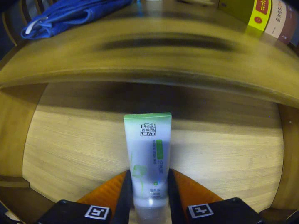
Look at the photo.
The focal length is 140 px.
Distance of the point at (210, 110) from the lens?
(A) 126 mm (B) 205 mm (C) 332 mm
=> B
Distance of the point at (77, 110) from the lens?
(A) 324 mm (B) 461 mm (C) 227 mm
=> C
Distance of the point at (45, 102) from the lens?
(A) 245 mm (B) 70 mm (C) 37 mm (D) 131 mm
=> A
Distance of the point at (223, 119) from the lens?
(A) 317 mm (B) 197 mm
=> B
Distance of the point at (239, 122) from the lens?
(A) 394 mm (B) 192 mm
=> B
